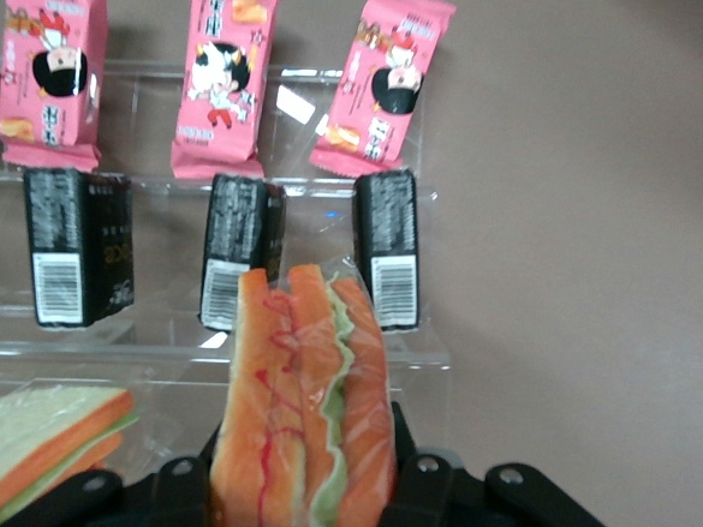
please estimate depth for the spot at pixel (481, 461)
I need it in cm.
37.3 centimetres
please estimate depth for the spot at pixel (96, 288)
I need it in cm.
21.8 centimetres
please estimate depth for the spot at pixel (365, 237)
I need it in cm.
21.0 centimetres
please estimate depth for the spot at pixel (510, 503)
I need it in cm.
9.3 centimetres
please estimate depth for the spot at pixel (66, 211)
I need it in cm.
20.5 centimetres
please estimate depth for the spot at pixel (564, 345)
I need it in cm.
36.6 centimetres
